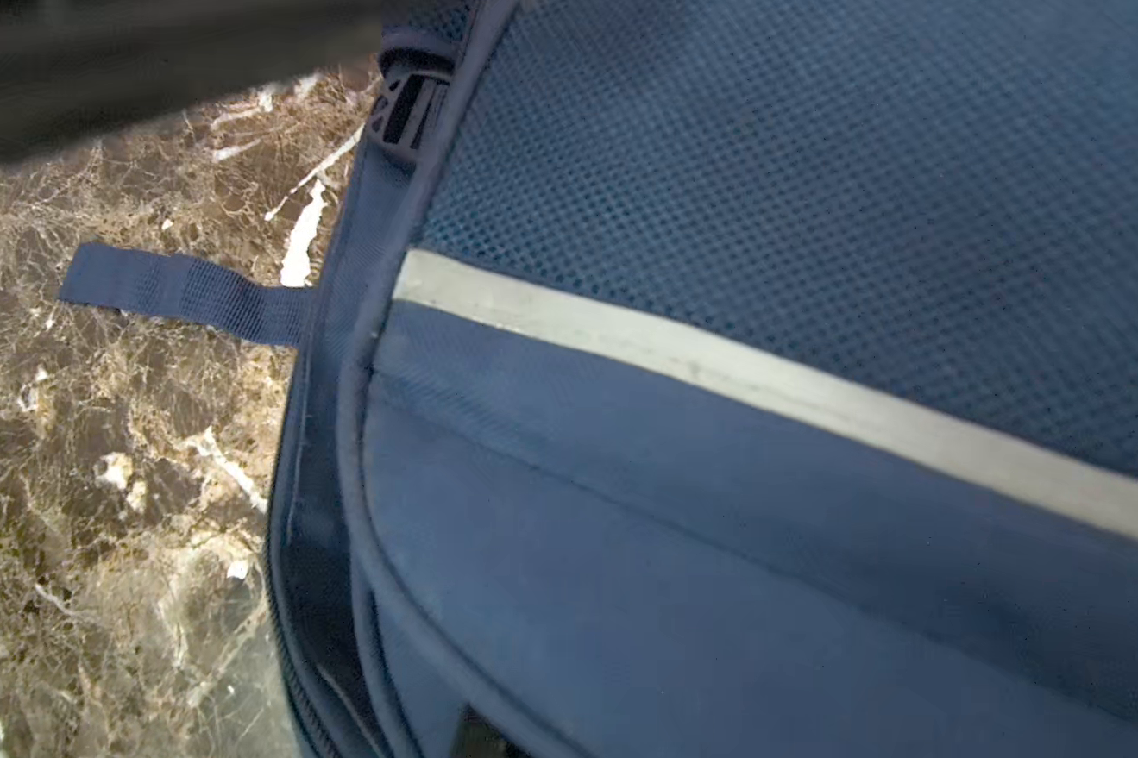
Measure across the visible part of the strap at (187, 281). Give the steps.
Actual span ≈ 2.4 cm
Edge pixels: (180, 319), (193, 257)
Apparent span = √((193 - 180)² + (319 - 257)²) = 63 px
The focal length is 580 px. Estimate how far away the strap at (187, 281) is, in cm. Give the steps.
Depth = focal length × actual span / apparent span = 580 × 2.4 / 63 = 22.1 cm
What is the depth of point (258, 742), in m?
0.183
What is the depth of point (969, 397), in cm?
7.7
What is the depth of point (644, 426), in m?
0.085
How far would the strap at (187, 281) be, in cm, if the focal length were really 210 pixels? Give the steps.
Depth = focal length × actual span / apparent span = 210 × 2.4 / 63 = 8.0 cm
